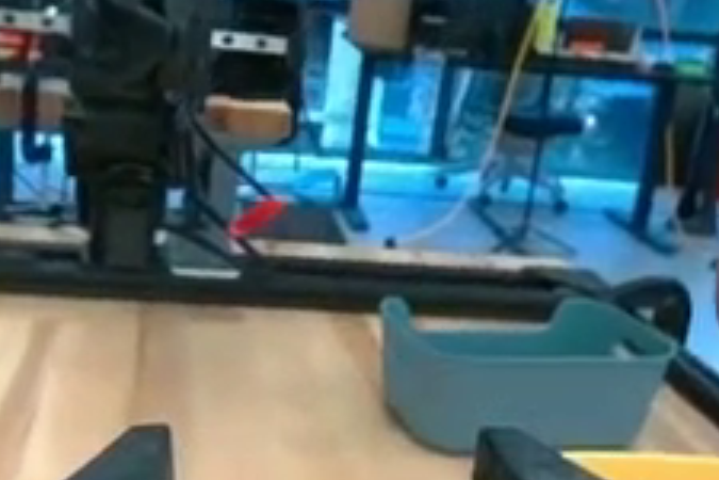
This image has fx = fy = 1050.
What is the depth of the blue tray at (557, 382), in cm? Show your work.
Real size ~ 15.0 cm
Edges: (385, 376), (663, 376)
Apparent size = 663 - 385 = 278 px
Distance from the camera = focal length * real size / apparent size = 1050 * 15.0 / 278 = 56.7 cm
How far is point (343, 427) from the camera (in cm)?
57.4
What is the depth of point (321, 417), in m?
0.586
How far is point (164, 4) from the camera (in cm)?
54.6
